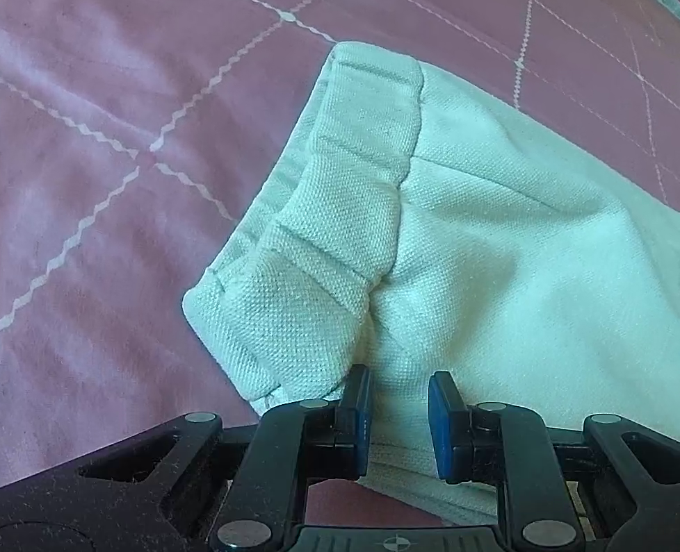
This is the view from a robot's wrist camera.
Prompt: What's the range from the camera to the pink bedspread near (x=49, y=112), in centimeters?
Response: 17.4

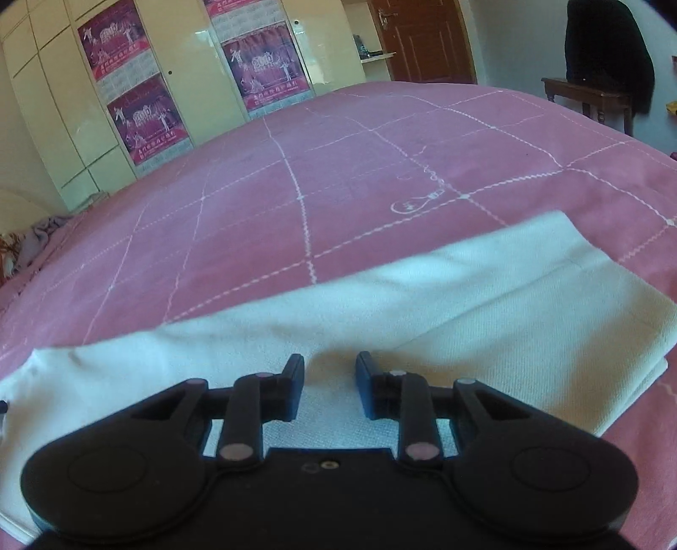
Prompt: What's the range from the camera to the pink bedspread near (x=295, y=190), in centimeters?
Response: 37.0

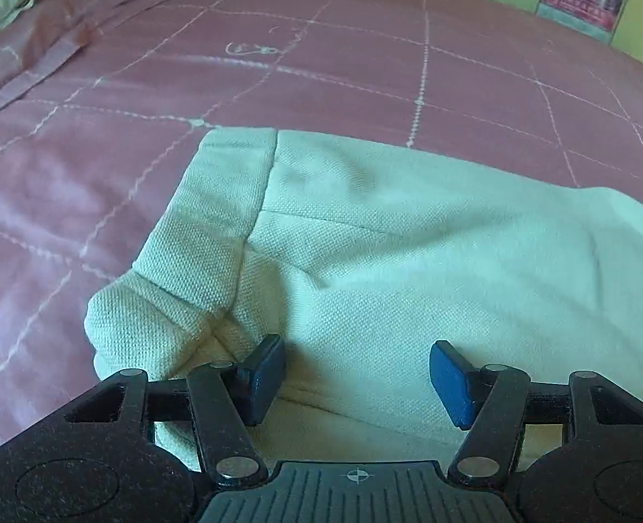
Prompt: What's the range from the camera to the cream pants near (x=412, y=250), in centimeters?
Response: 18.1

